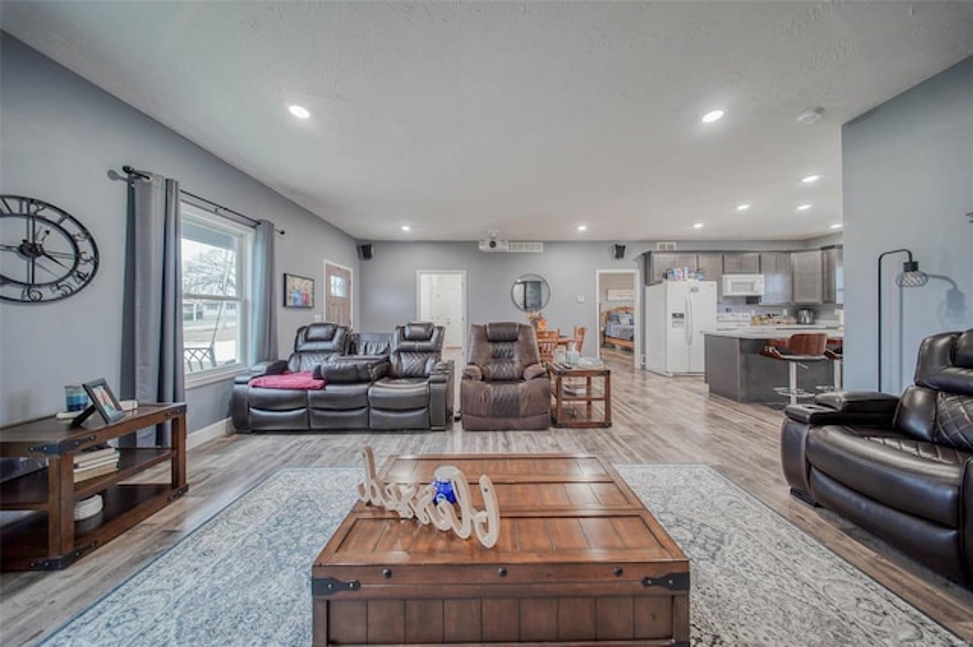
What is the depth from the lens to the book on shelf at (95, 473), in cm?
190.6
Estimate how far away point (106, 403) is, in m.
1.942
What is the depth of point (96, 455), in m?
1.930
